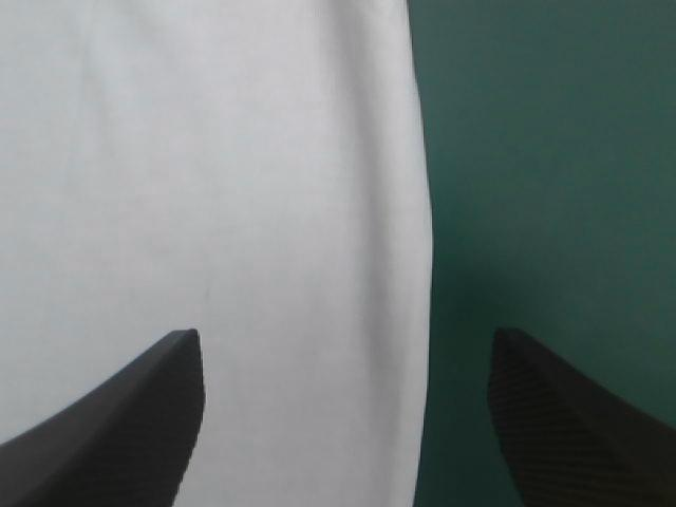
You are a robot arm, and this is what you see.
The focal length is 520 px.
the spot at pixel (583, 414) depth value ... 8.3 centimetres.
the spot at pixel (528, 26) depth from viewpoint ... 18.5 centimetres.
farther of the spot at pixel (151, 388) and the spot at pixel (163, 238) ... The spot at pixel (163, 238).
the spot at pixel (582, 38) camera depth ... 18.3 centimetres.
